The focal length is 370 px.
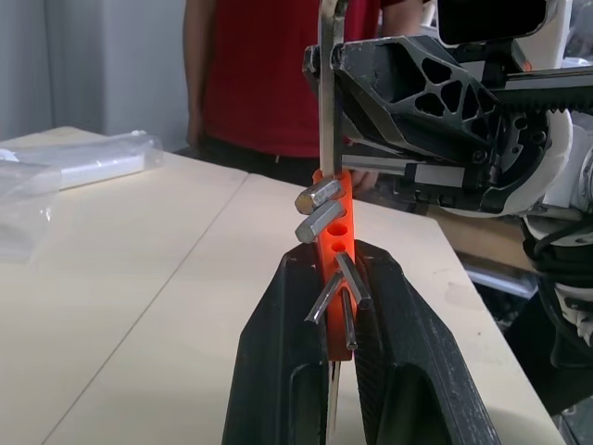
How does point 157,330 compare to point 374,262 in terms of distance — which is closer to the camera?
point 374,262

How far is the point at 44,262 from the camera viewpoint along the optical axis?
14.25 inches

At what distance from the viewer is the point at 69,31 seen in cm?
93.4

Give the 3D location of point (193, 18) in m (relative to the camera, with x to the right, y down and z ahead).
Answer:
(-0.231, -0.467, 0.814)

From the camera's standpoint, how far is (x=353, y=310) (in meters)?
0.074

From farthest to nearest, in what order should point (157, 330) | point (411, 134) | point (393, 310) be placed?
point (157, 330) > point (411, 134) > point (393, 310)

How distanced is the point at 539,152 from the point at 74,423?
0.965 feet

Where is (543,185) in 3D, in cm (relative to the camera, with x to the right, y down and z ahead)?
(8.2, -1.3, 12.0)

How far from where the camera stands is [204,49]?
0.826 metres

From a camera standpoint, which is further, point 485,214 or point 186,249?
point 186,249

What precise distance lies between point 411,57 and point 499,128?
0.160 ft

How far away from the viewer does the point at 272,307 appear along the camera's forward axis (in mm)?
69

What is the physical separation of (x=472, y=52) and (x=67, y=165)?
1.792ft

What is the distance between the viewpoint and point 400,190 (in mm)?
125

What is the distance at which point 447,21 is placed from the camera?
131 millimetres

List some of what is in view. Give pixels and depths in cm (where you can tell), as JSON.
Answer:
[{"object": "hex key holder", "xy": [335, 220], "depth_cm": 8.3}, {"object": "red shirt", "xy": [268, 74]}]

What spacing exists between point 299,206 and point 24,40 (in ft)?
3.641

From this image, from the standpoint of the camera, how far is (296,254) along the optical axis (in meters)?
0.084
